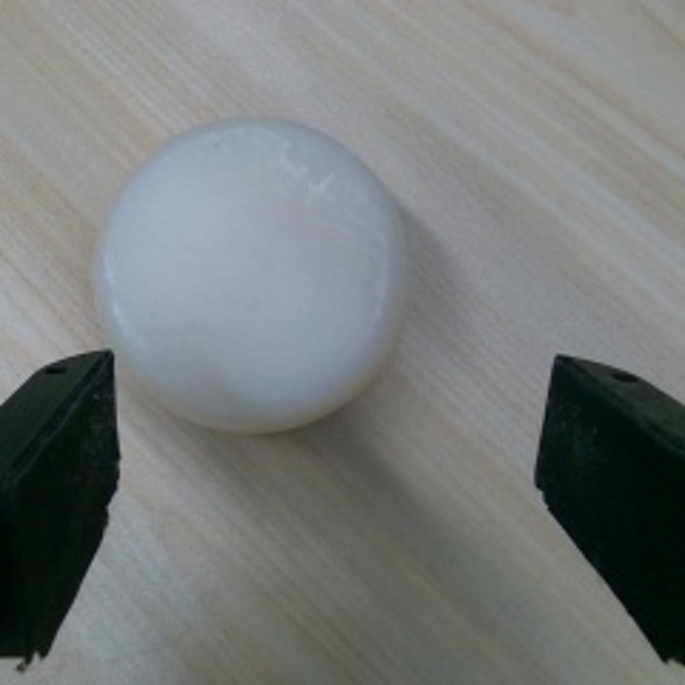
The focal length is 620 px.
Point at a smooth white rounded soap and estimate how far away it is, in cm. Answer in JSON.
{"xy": [252, 249], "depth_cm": 12.1}
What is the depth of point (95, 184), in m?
0.159
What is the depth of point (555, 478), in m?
0.092
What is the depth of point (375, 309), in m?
0.121
